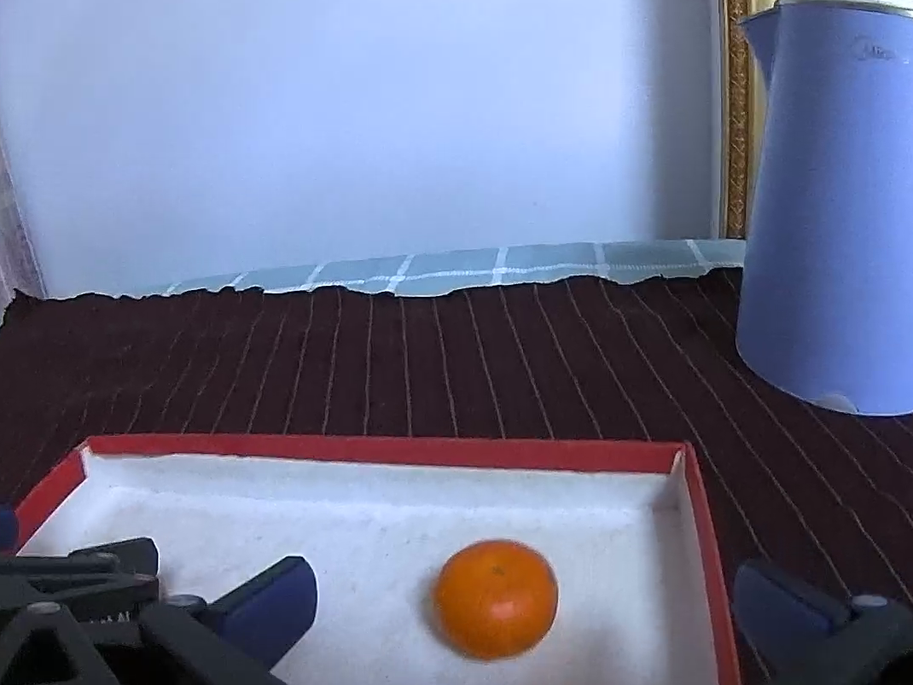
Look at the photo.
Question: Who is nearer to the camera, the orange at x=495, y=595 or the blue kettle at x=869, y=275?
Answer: the orange

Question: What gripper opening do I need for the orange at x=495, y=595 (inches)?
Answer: approximately 1.6 in

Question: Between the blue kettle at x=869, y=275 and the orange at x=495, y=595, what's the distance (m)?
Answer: approximately 0.247 m

